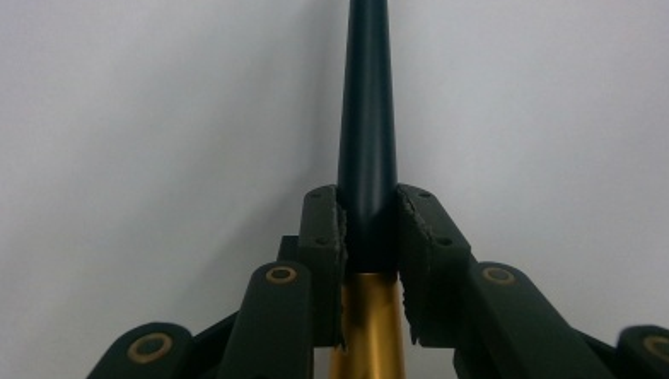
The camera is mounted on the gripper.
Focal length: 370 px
Input: Pick the farther one: the pen at (366, 132) or the surface at (232, 241).
Output: surface at (232, 241)
Input: Estimate the depth separation of the surface at (200, 74) relative to the surface at (468, 362). Measure in centimetres. Round it. Leave out the unit.
Output: 7
Input: Camera distance of the surface at (634, 214) (centimetres)? Round it. Leave out the unit.
Output: 13
Input: Compare the depth of the surface at (447, 287) and the surface at (584, 99). Which is farther?
Output: surface at (584, 99)
Input: Looking at this photo, what's the depth of the surface at (345, 118) (centimetres)? Round it. Leave out the unit.
Output: 9
Input: What distance separates the pen at (366, 132) from the surface at (468, 362) (centimetres)? Round it. Leave out the unit.
Output: 5
Input: Checking: how far is the surface at (634, 214) from the surface at (345, 118) (centimetres)? Round it. Leave out the unit.
Output: 12
